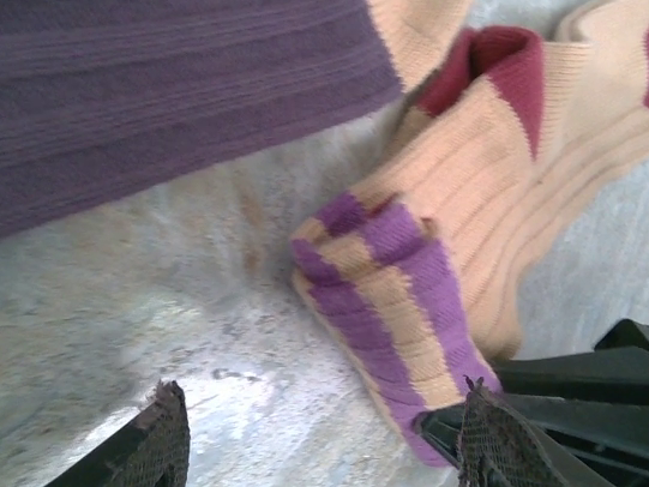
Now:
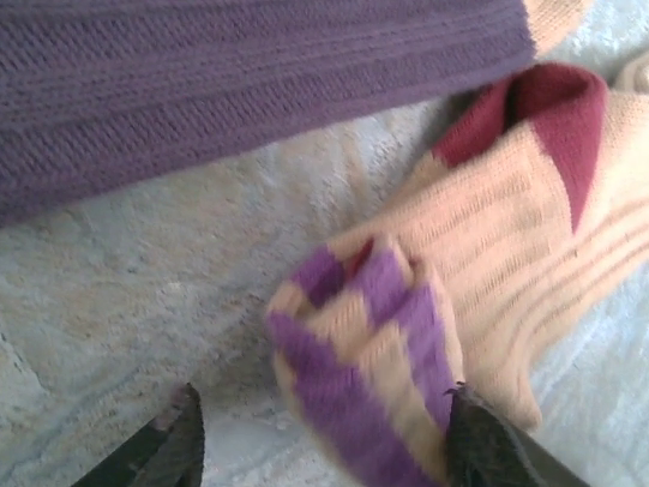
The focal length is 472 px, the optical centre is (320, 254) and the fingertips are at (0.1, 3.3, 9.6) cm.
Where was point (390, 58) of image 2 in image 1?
[261, 102]
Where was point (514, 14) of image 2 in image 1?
[376, 57]
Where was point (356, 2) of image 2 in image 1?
[224, 56]
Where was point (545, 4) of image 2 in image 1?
[408, 44]
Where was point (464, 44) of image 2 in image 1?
[333, 85]
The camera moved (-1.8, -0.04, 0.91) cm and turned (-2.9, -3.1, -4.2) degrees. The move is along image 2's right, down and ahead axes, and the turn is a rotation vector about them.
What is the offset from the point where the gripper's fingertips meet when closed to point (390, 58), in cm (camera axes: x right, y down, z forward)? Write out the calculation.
Match in image 1: (261, 102)
Lens distortion: small
Without the rotation = (261, 102) rotated by (2.9, 3.1, 4.2) degrees = (298, 73)
Shift in x = 298 - 390 = -92 px
Pixels from centre = 298 - 320 = -22 px
Depth = (focal length * move right - pixels from centre * move ahead) / shift = (472 * (-1.8) - (-22) * 0.91) / (-92) = (-849.6 - (-20.02)) / (-92) = -829.58 / (-92) = 9.0 cm
Right of the camera = (x - centre x) * depth / focal length = (390 - 320) * 9.0 / 472 = 1.3 cm
Down from the camera = (y - centre y) * depth / focal length = (58 - 254) * 9.0 / 472 = -3.7 cm
Offset = (right, down, depth) - fingertips = (1.3, -3.7, 9.0) - (0.1, 3.3, 9.6) = (1.2, -7.0, -0.6) cm
Between the fingers? no
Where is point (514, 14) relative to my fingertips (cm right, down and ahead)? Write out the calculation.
Match in image 1: (376, 57)
Lens distortion: small
Without the rotation = (376, 57) rotated by (2.9, 3.1, 4.2) degrees = (419, 32)
Shift in x = 419 - 514 = -95 px
Pixels from centre = 419 - 320 = 99 px
Depth = (focal length * move right - pixels from centre * move ahead) / shift = (472 * (-1.8) - 99 * 0.91) / (-95) = (-849.6 - 90.09) / (-95) = -939.69 / (-95) = 9.9 cm
Right of the camera = (x - centre x) * depth / focal length = (514 - 320) * 9.9 / 472 = 4.1 cm
Down from the camera = (y - centre y) * depth / focal length = (14 - 254) * 9.9 / 472 = -5.0 cm
Offset = (right, down, depth) - fingertips = (4.1, -5.0, 9.9) - (0.1, 3.3, 9.6) = (4.0, -8.3, 0.3) cm
Between the fingers? no
